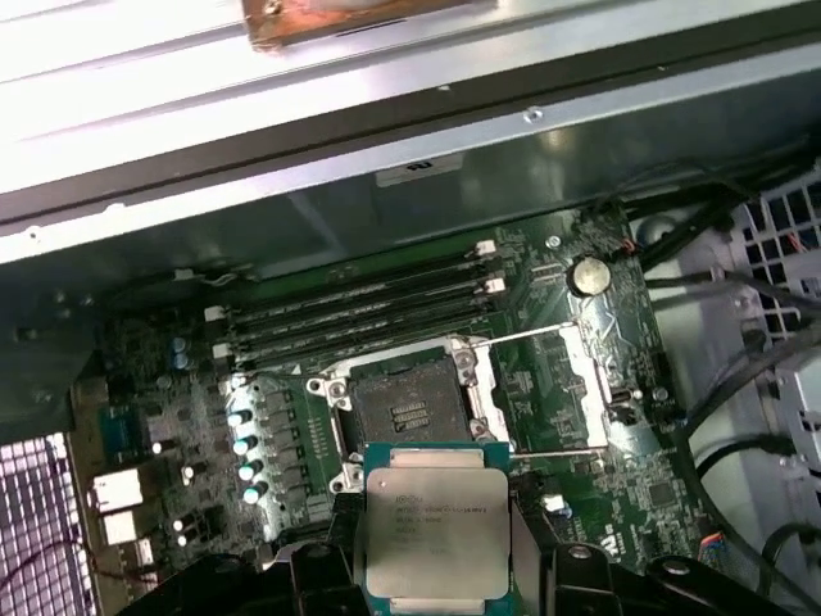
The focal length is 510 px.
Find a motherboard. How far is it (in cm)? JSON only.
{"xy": [511, 333], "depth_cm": 27.8}
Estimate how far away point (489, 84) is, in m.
0.133
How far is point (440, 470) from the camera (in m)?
0.152
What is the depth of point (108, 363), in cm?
27.6
